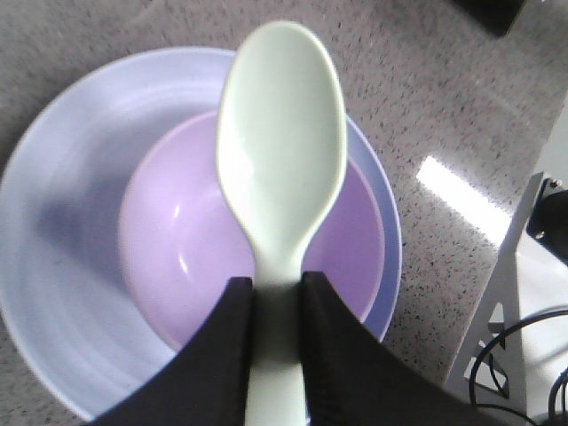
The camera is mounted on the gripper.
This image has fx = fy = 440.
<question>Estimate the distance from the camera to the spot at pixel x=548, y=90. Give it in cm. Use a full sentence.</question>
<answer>From the viewpoint of this photo, the spot at pixel x=548, y=90 is 37.5 cm away.</answer>
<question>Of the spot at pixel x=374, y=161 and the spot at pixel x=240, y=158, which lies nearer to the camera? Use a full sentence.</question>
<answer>In the comparison between the spot at pixel x=374, y=161 and the spot at pixel x=240, y=158, the closer to the camera is the spot at pixel x=240, y=158.</answer>
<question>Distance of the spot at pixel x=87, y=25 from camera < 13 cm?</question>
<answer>No</answer>
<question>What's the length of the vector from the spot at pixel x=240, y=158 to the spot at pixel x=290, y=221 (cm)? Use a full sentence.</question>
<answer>The Euclidean distance from the spot at pixel x=240, y=158 to the spot at pixel x=290, y=221 measures 2.3 cm.</answer>
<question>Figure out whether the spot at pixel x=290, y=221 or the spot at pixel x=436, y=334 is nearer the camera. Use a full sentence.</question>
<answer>Of the spot at pixel x=290, y=221 and the spot at pixel x=436, y=334, the one nearer the lens is the spot at pixel x=290, y=221.</answer>
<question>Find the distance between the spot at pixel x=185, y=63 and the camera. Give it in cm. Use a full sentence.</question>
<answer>From where the picture was taken, the spot at pixel x=185, y=63 is about 25.4 cm away.</answer>
